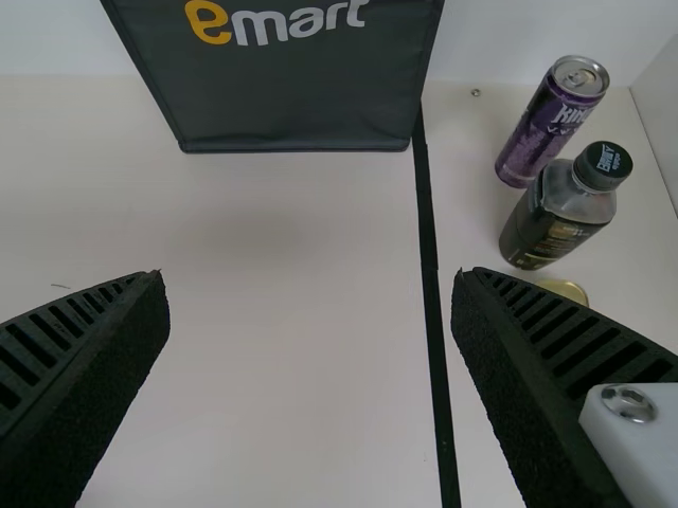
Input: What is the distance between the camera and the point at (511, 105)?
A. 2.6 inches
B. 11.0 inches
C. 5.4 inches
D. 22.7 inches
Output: D
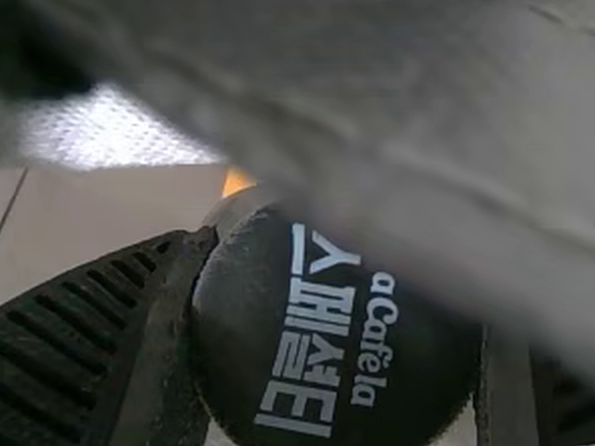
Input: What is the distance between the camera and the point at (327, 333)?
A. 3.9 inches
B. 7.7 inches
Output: A
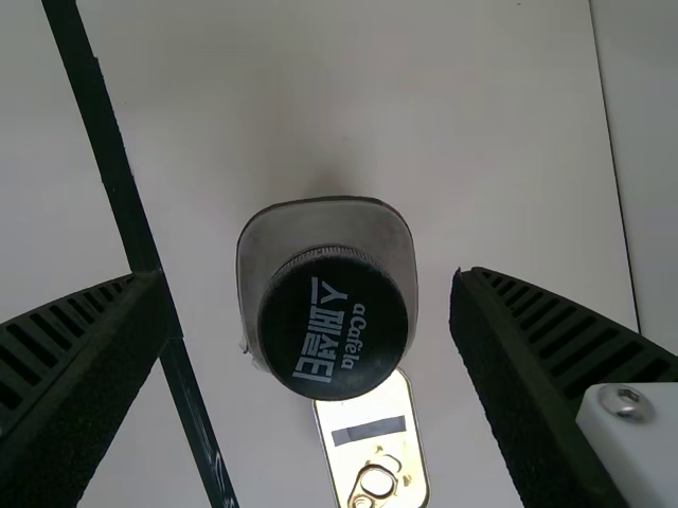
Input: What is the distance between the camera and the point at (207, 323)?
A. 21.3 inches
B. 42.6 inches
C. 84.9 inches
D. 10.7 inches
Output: D
